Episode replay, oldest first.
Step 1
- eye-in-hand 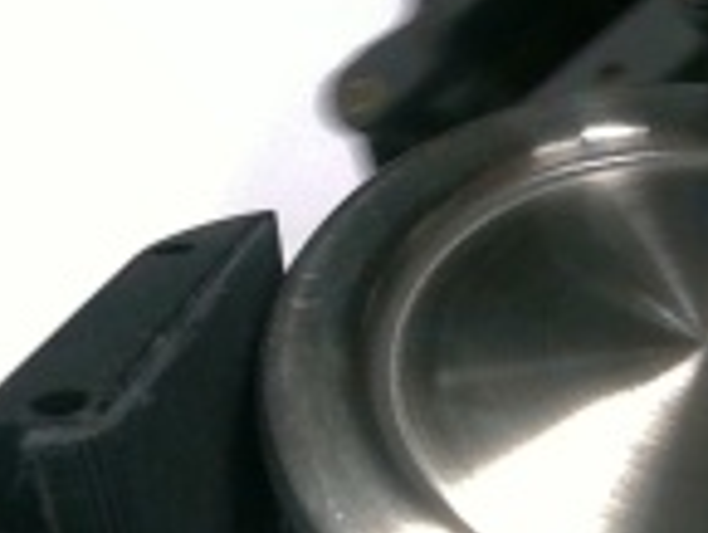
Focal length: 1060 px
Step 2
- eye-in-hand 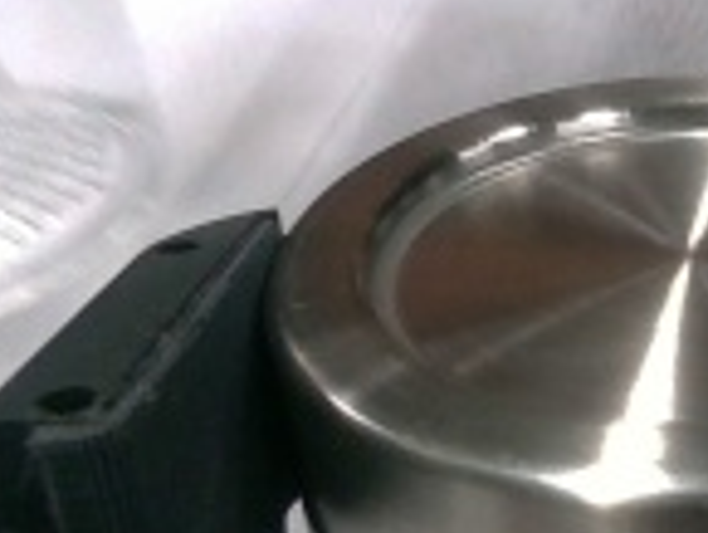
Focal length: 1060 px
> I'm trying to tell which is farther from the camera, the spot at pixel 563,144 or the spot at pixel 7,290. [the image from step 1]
the spot at pixel 7,290
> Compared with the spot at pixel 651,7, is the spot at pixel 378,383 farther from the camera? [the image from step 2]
no
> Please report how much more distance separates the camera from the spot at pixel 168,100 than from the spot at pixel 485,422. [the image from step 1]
294 mm
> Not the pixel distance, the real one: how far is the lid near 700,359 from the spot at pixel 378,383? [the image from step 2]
27 mm
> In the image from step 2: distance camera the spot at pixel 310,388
86 mm
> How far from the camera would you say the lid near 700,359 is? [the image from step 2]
86 mm
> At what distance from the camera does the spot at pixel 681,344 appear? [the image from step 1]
81 mm
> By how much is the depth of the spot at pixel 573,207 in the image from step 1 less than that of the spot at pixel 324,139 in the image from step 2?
168 mm
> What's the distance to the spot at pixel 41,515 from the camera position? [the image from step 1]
80 mm
